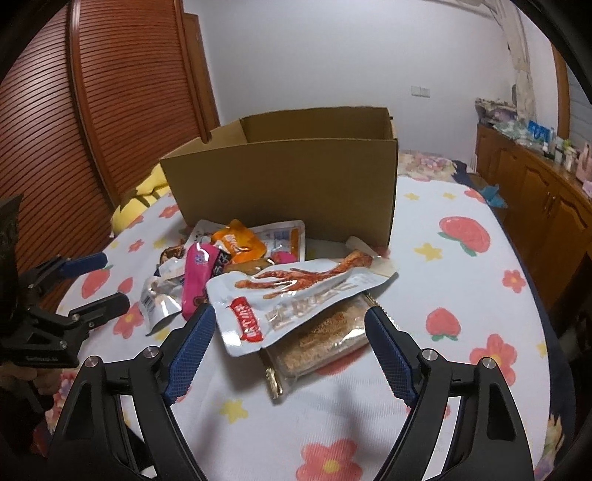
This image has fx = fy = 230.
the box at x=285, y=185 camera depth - 9.0 inches
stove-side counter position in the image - no stove-side counter visible
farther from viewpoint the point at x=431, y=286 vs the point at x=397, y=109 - the point at x=397, y=109
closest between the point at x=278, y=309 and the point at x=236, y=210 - the point at x=278, y=309
